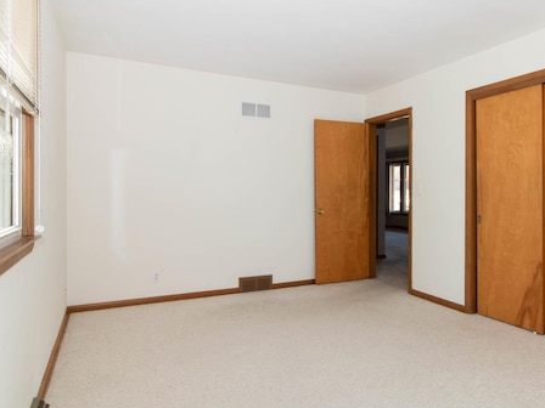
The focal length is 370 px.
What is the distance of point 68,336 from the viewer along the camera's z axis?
3172mm

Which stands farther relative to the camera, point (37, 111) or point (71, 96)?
point (71, 96)

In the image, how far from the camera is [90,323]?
11.4ft

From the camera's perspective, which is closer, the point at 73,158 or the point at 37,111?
the point at 37,111

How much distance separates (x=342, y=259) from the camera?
501cm

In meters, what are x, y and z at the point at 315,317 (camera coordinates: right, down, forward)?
(0.42, 1.10, 3.63)

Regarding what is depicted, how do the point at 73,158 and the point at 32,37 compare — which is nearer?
the point at 32,37

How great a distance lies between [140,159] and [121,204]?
0.51m

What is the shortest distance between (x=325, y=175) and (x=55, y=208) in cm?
309

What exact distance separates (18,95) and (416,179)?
3.86 m

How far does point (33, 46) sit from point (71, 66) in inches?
69.8

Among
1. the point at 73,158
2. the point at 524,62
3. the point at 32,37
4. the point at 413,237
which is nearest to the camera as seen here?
the point at 32,37

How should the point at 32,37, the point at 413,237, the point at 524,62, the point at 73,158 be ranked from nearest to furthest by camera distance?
the point at 32,37, the point at 524,62, the point at 73,158, the point at 413,237

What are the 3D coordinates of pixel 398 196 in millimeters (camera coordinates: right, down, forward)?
(4266, -277, 12501)

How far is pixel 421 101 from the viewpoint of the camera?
13.9 feet

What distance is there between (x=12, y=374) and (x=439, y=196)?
3888mm

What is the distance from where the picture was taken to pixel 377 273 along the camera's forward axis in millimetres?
5523

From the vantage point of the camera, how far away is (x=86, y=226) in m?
3.83

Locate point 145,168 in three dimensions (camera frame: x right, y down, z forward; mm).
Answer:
(-1355, -387, 4013)

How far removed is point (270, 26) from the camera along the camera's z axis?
303cm

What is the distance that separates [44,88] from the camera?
8.25 ft

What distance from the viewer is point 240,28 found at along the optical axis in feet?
10.1

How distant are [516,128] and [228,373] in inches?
126
